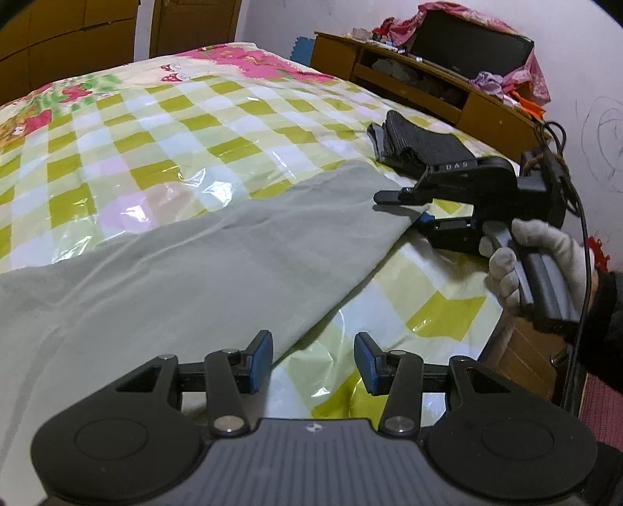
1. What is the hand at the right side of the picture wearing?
A whitish-grey glove
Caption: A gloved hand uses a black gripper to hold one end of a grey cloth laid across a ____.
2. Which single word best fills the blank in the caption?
bed
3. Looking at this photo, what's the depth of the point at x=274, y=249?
0.241 meters
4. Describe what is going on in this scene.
A grey piece of cloth is spread over a bed with a shiny checked cover, and a gloved hand on the right holds a black gripper device at one end of it. A folded dark garment lies nearby on the bed. A wooden cabinet with a dark screen on top stands against the wall behind.
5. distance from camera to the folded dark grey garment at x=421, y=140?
0.483 meters
